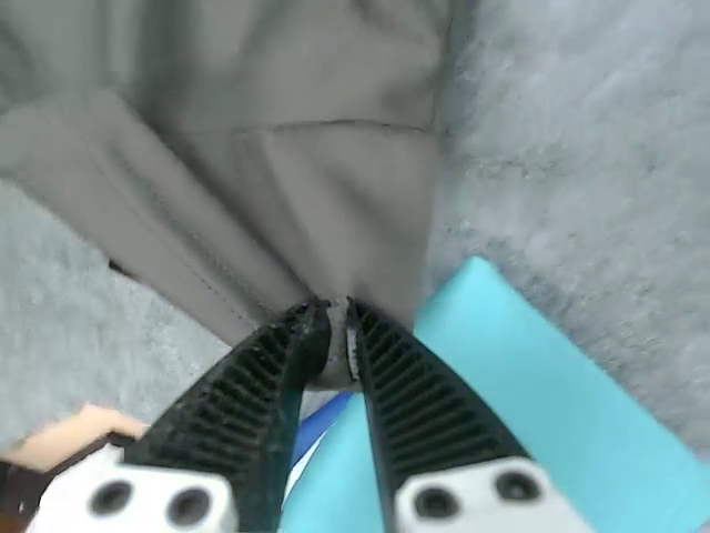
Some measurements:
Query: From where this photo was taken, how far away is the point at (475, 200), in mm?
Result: About 215 mm from the camera.
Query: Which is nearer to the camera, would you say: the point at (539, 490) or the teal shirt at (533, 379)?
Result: The point at (539, 490) sits closer.
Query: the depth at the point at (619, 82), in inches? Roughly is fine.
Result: The camera is 8 in from the point at (619, 82).
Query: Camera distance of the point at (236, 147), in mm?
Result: 200 mm from the camera.
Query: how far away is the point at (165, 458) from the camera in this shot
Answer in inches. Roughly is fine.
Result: About 3 in from the camera.
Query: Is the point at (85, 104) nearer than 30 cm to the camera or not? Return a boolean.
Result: true
